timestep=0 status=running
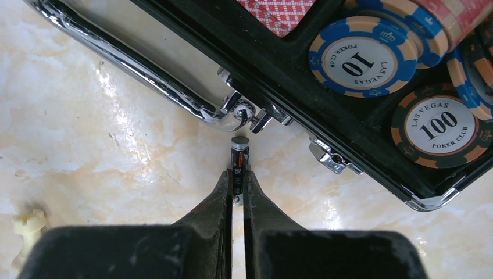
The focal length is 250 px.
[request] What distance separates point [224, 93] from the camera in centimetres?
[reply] 12.9 cm
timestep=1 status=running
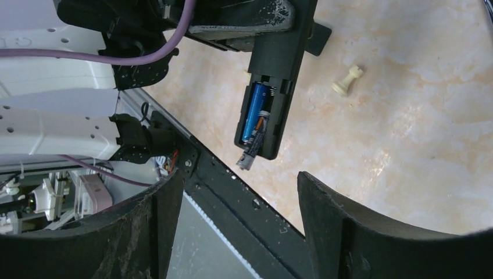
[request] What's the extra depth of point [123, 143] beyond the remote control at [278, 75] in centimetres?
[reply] 28.0 cm
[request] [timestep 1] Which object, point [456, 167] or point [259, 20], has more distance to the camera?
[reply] point [456, 167]
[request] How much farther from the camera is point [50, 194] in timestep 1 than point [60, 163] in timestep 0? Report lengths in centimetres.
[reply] 104.4 cm
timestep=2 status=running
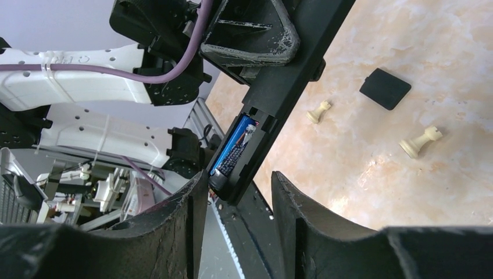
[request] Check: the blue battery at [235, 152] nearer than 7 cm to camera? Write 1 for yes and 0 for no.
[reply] 0
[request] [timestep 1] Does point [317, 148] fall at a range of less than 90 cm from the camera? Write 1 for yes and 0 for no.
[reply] 1
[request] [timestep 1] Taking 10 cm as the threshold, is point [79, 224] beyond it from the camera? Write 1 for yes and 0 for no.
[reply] 0
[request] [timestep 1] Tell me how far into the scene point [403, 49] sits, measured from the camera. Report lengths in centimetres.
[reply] 27.8 cm
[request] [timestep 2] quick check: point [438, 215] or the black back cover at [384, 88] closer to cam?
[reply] point [438, 215]
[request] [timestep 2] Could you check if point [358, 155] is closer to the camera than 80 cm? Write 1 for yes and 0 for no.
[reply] 1
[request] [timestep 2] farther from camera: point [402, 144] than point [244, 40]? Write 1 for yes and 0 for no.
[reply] 1
